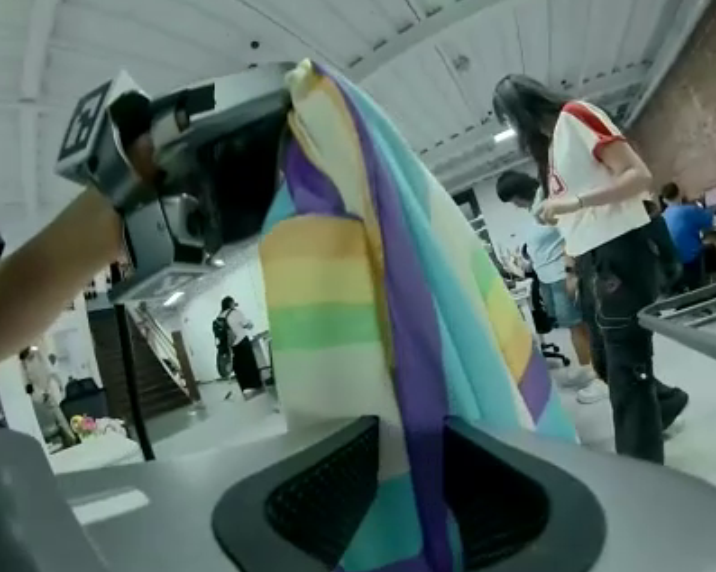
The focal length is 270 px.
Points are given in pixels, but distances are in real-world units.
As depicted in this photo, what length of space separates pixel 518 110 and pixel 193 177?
986mm

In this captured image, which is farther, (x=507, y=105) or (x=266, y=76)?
(x=507, y=105)

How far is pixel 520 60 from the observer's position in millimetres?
1926

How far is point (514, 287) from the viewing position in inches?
84.64

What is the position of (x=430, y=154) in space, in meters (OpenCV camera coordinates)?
(0.989, -1.902, 3.573)

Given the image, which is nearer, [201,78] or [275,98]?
[275,98]

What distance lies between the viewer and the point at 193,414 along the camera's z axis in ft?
11.065

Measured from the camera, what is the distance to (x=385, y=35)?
1.591 m

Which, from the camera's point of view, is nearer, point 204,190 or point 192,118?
point 192,118

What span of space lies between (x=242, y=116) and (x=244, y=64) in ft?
7.213

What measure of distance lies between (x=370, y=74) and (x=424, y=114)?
1.193 meters

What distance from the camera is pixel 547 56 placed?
6.008 feet

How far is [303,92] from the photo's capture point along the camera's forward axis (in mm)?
131

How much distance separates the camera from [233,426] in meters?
3.023

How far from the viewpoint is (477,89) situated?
2.366m

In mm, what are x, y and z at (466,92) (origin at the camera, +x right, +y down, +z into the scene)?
(1096, -2110, 2416)

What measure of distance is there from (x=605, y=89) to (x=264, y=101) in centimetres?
430.7

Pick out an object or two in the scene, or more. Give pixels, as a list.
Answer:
- fabric [367, 302]
